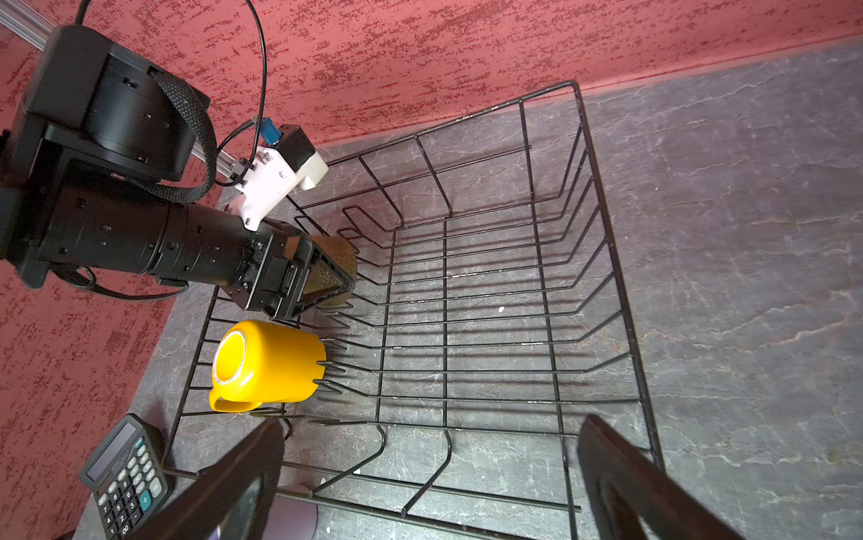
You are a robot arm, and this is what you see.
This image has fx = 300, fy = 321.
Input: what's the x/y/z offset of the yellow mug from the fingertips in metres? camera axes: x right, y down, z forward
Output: (-0.166, 0.040, 0.220)
